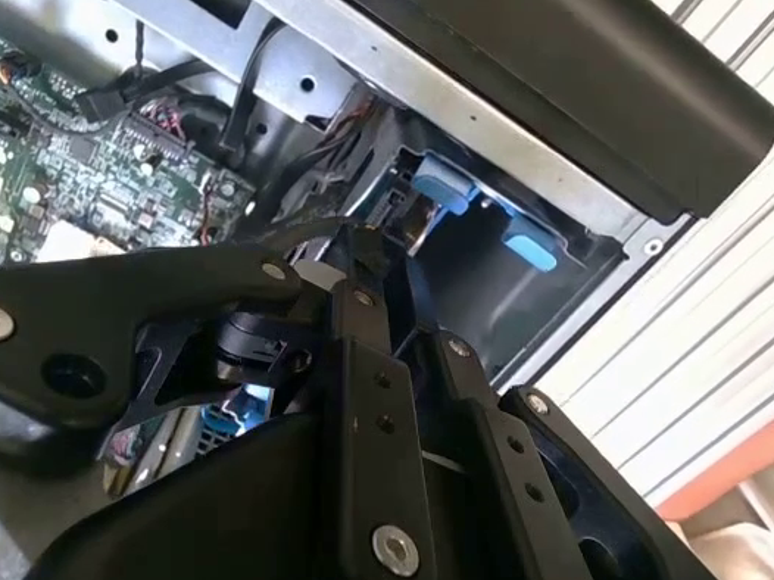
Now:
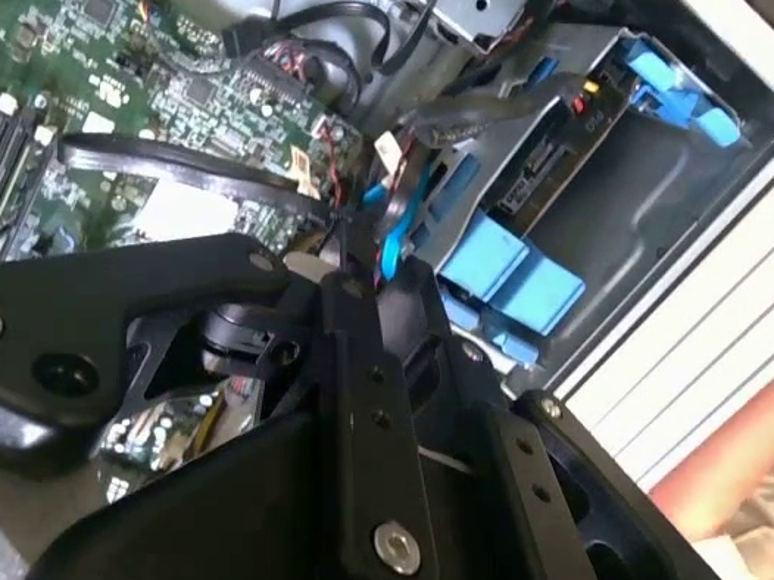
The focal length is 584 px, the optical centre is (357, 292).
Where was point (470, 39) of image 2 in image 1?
[300, 119]
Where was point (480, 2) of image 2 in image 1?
[305, 82]
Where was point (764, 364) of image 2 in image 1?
[740, 420]
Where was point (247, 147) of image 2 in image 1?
[138, 202]
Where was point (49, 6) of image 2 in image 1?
out of view
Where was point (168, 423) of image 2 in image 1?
hidden
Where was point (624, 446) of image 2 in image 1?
hidden
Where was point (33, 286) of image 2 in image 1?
on the gripper
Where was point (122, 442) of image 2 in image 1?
hidden
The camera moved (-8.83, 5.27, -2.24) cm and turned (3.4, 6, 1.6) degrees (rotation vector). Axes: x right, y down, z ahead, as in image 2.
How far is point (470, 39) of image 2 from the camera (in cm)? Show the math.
Same point in image 1: (300, 119)
Lens distortion: small
Without the rotation = (300, 119) rotated by (-3.4, -6, -1.6) degrees = (234, 156)
Disparity in x = 234 - 470 = -236 px
Pixels from centre = 234 - 357 = -123 px
Depth = (focal length * move right - pixels from centre * move ahead) / disparity = (584 * (-8.83) - (-123) * (-2.24)) / (-236) = (-5156.72 - 275.52) / (-236) = -5432.24 / (-236) = 23.0 cm
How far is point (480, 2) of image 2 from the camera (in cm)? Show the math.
Same point in image 1: (305, 82)
Lens distortion: small
Without the rotation = (305, 82) rotated by (-3.4, -6, -1.6) degrees = (239, 120)
Disparity in x = 239 - 480 = -241 px
Pixels from centre = 239 - 357 = -118 px
Depth = (focal length * move right - pixels from centre * move ahead) / disparity = (584 * (-8.83) - (-118) * (-2.24)) / (-241) = (-5156.72 - 264.32) / (-241) = -5421.04 / (-241) = 22.5 cm
